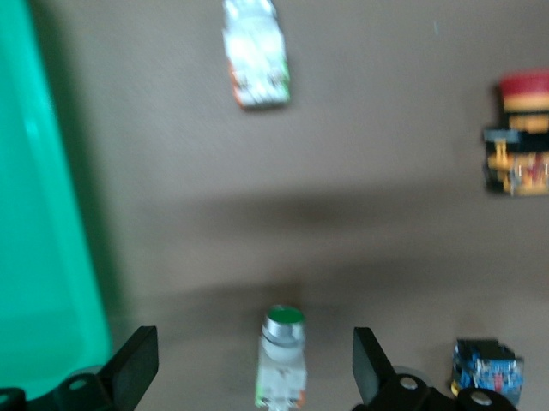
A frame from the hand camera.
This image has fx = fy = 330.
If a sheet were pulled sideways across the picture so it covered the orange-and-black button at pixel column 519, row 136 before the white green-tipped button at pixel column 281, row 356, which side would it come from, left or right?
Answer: right
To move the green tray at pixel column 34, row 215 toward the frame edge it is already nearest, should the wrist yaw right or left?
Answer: right
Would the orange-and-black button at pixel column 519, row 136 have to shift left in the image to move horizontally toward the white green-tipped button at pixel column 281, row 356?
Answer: yes
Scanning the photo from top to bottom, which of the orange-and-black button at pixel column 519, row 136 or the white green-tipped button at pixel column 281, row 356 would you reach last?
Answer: the white green-tipped button
